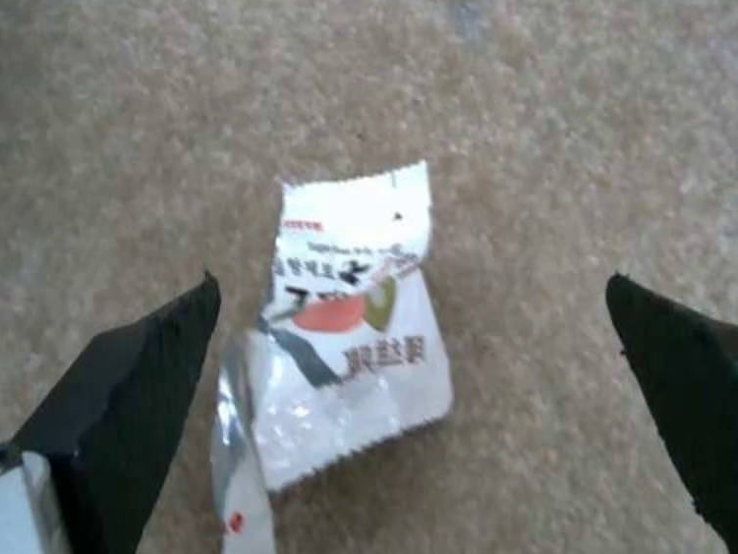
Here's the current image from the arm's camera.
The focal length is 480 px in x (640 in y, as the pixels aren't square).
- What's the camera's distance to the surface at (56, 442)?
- 7.1 centimeters
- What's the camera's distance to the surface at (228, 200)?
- 16.4 centimeters
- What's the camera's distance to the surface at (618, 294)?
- 11.7 centimeters
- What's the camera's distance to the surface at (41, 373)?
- 14.1 centimeters
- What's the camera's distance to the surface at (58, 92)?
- 17.5 centimeters
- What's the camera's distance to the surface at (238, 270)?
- 15.5 centimeters
